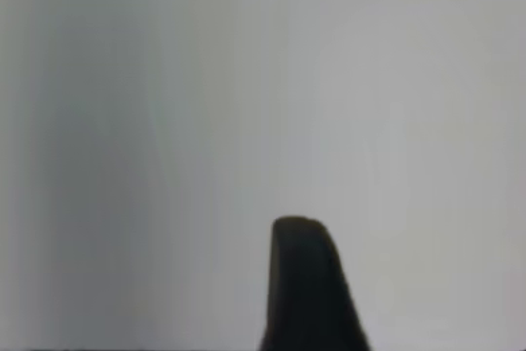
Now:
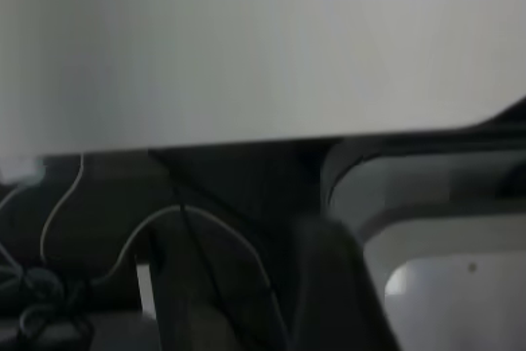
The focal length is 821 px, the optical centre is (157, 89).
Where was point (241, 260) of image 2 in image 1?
out of view
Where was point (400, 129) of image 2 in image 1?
[446, 347]
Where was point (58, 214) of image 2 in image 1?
out of view
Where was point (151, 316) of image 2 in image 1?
out of view
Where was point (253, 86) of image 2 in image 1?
hidden
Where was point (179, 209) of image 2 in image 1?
out of view
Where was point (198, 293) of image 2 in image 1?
out of view
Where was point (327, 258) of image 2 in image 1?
on the gripper
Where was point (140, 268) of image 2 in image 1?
out of view
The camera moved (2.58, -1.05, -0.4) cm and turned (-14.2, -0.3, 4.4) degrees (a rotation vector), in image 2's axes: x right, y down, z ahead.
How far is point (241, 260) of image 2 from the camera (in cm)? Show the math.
In image 1: out of view, so can't triangulate
Estimated depth: about 156.1 cm
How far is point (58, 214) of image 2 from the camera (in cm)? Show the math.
In image 1: out of view, so can't triangulate
Estimated depth: about 157.6 cm
